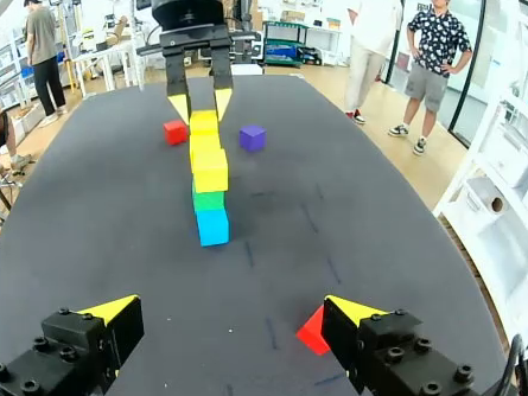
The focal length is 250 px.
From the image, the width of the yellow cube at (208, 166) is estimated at 31 millimetres.
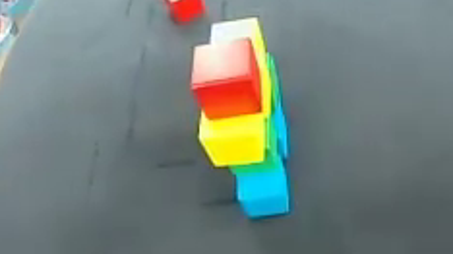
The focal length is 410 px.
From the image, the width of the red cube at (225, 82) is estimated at 34 millimetres.
